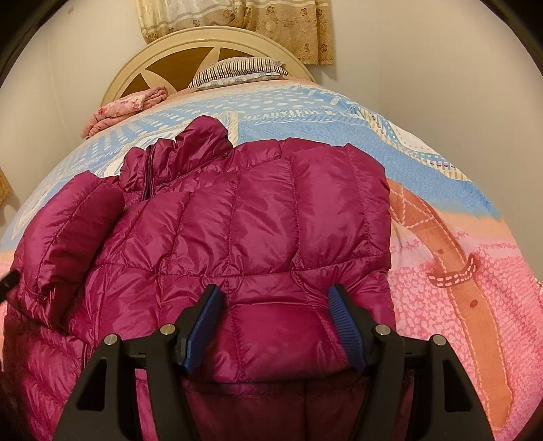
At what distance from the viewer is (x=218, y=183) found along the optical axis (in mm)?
184

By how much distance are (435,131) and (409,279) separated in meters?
1.414

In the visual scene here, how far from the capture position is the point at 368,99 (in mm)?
1369

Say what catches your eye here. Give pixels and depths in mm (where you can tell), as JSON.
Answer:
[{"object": "jacket", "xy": [217, 237], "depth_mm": 136}, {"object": "bed", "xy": [458, 299]}]

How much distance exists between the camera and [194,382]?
0.262ft

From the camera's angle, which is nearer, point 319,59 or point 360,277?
point 360,277

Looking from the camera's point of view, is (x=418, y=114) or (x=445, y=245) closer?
(x=445, y=245)

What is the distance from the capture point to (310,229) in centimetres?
12.6

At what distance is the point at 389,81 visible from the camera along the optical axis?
1.141 meters

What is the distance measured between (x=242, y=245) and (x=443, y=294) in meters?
0.147

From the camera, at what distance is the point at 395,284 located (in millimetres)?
121

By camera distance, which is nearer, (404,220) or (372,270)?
(372,270)

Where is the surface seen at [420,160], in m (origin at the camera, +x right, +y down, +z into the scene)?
(0.233, -0.115, 0.256)

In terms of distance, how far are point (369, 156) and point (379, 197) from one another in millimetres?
50

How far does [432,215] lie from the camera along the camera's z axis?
15.1cm

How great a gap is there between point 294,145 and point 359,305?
0.555ft

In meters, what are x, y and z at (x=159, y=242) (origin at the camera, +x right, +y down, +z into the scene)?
(-0.084, 0.007, 0.138)

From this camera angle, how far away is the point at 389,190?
13.9 cm
